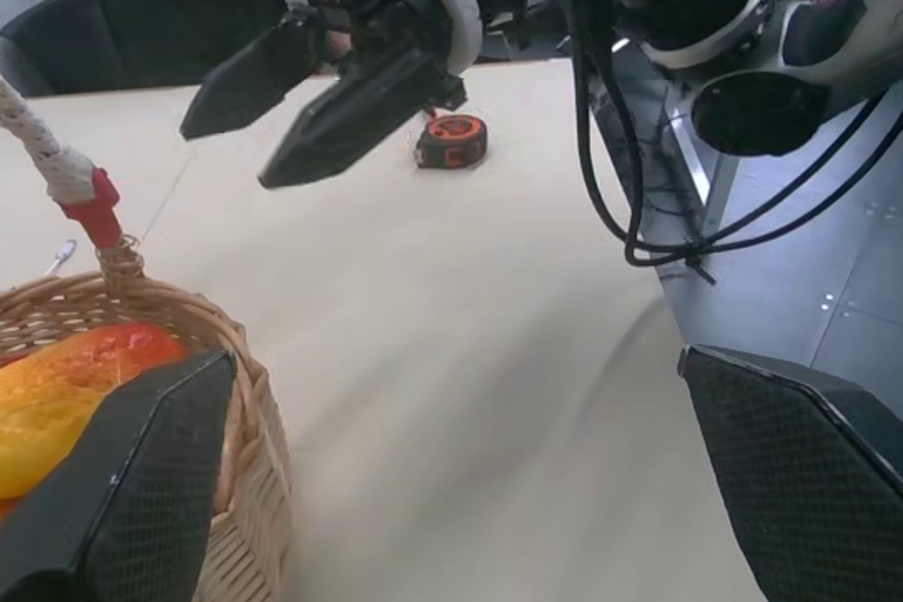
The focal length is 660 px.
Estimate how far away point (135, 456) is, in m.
0.066
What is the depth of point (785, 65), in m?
0.301
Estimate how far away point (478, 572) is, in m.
0.285
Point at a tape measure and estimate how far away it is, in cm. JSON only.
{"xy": [449, 138], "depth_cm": 54.3}
